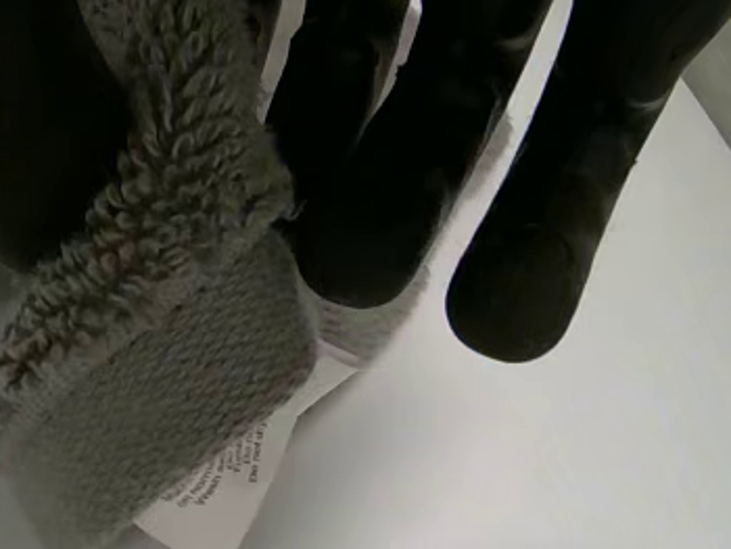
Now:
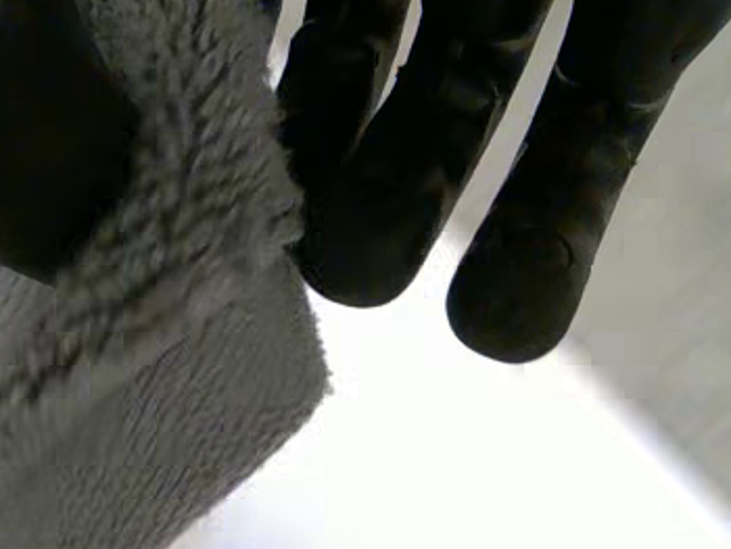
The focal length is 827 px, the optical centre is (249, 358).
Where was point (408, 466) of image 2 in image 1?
[686, 333]
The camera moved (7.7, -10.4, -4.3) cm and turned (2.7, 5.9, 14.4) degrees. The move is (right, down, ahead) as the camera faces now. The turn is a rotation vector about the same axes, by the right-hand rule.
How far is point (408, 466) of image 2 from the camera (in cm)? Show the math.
Match in image 1: (686, 333)
Lens distortion: small
Without the rotation = (686, 333) rotated by (-2.7, -5.9, -14.4) degrees = (568, 280)
Shift in y = 280 - 466 = -186 px
Pixels from centre = 280 - 358 = -78 px
Depth = (focal length × move down - pixels from centre × move ahead) / shift = (827 × (-10.4) - (-78) × (-4.3)) / (-186) = (-8600.8 - 335.4) / (-186) = -8936.2 / (-186) = 48.0 cm
